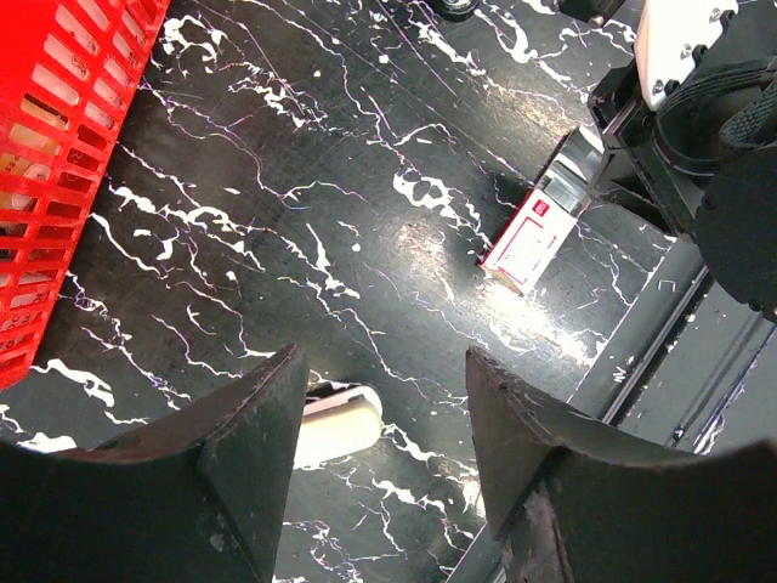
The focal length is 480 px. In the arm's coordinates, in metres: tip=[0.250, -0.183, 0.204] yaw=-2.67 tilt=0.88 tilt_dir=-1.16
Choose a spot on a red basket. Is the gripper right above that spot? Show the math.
Red basket: at (77, 54)
Spot straight below the gripper: (367, 325)
Gap right in the picture: about -0.154 m
Gap up in the picture: about 0.143 m
Picture right, in the arm's axes = (cos(yaw), sin(yaw)) = (cos(-2.67), sin(-2.67)) = (-0.891, -0.454)
Picture up, in the arm's axes = (-sin(yaw), cos(yaw)) = (0.454, -0.891)
Move = gap right * picture right + gap up * picture up = -0.154 * (-0.891, -0.454) + 0.143 * (0.454, -0.891) = (0.202, -0.057) m
Goal = tip + move = (0.250, -0.183) + (0.202, -0.057) = (0.452, -0.240) m
Distance to move = sqrt(0.202^2 + (-0.057)^2) = 0.210 m
Lined up (within 0.02 m)? 0.210 >= 0.02, so no
